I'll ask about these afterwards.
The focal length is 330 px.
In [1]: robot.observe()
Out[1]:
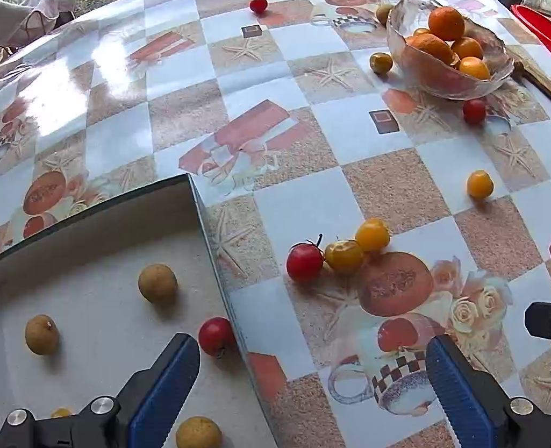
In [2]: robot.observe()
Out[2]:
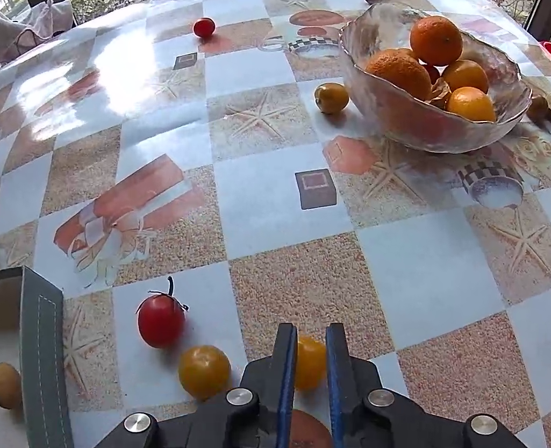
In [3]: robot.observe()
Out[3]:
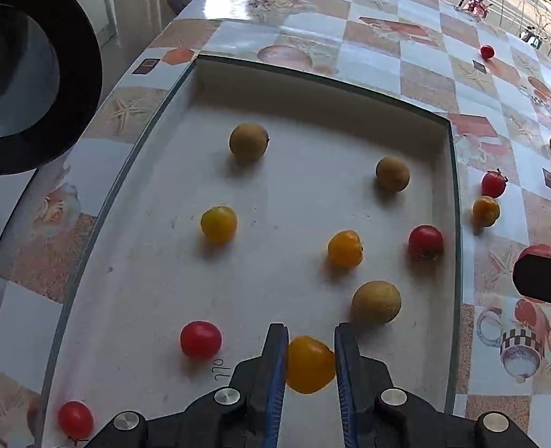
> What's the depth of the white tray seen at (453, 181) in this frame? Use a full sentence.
The white tray seen at (453, 181) appears at a camera distance of 20.7 centimetres.
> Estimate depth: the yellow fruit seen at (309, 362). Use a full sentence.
The yellow fruit seen at (309, 362) is at a depth of 11.9 centimetres.
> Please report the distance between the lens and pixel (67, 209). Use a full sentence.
The distance from the camera to pixel (67, 209) is 20.9 centimetres.
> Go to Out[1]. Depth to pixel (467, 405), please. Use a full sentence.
The distance from the camera to pixel (467, 405) is 6.8 centimetres.
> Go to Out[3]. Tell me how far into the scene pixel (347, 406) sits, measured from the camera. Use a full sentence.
The depth of pixel (347, 406) is 7.7 centimetres.
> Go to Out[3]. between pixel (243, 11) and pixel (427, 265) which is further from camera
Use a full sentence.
Depth comparison of pixel (243, 11) and pixel (427, 265): the farther is pixel (243, 11).
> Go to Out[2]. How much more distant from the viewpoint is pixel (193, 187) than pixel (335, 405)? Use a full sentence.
The extra depth of pixel (193, 187) over pixel (335, 405) is 11.3 centimetres.
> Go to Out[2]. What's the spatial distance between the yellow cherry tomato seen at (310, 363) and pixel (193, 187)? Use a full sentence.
The direct distance between the yellow cherry tomato seen at (310, 363) and pixel (193, 187) works out to 11.8 centimetres.
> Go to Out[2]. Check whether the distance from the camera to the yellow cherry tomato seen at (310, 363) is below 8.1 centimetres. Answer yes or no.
no
